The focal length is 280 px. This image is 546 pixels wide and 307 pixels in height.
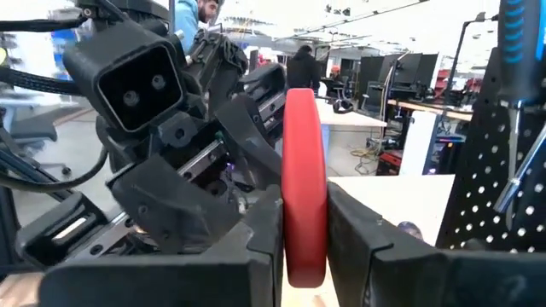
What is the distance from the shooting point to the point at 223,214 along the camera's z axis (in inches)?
5.33

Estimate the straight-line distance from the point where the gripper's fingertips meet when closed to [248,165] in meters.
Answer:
0.055

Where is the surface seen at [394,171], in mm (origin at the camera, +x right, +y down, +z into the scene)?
(1188, 199, 2663)

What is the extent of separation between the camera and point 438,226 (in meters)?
0.766

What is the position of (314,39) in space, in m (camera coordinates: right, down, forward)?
(0.815, -2.124, 5.251)

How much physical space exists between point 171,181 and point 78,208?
5.9 cm

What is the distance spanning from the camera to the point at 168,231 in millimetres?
144

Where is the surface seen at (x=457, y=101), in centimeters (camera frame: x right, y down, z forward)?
(225.4, -60.7, 332.2)

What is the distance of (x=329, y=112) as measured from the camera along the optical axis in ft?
7.803

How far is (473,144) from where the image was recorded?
0.340m

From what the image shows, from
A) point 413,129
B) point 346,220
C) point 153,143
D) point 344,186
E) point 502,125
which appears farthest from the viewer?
point 413,129

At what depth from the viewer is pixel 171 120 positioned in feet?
0.555

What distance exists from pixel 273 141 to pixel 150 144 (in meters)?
0.092

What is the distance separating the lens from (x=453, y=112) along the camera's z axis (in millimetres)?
2668

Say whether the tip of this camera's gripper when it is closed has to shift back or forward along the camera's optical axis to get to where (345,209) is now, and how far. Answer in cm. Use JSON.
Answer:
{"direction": "back", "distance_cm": 2.8}

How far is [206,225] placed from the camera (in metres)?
0.133

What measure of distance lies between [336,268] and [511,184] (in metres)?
0.284

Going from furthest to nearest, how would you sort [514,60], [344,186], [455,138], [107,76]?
[455,138] → [344,186] → [514,60] → [107,76]

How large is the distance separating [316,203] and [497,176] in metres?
0.329

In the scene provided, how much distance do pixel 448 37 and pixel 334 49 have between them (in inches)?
73.43

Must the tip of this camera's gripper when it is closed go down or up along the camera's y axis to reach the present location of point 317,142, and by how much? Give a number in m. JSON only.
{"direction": "up", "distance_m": 0.021}

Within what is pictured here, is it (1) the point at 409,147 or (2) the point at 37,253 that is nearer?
(2) the point at 37,253

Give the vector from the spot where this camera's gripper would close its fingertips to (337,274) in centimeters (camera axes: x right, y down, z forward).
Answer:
(0.9, 1.9, -2.6)

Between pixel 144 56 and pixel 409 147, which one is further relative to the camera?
pixel 409 147

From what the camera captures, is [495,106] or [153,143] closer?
[153,143]

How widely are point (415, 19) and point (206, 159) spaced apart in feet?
18.399

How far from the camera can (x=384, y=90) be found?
378.2 centimetres
